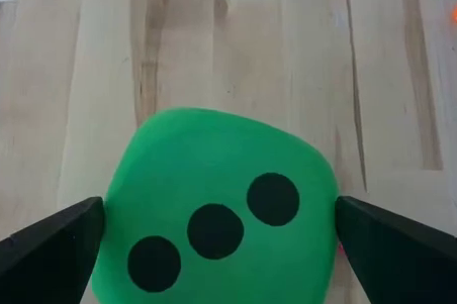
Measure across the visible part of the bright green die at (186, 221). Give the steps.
Actual size ≈ 7.5 cm
Endpoints: (106, 208), (334, 246)
Apparent size = √((334 − 106)² + (246 − 208)²) = 231 px
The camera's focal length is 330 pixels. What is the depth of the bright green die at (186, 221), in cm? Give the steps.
Distance = focal length × actual size / apparent size = 330 × 7.5 / 231 = 10.7 cm
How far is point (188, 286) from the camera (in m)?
0.100
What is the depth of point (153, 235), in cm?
10.4
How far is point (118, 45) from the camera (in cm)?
20.7
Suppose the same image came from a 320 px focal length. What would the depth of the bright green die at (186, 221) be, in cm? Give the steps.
Distance = focal length × actual size / apparent size = 320 × 7.5 / 231 = 10.4 cm
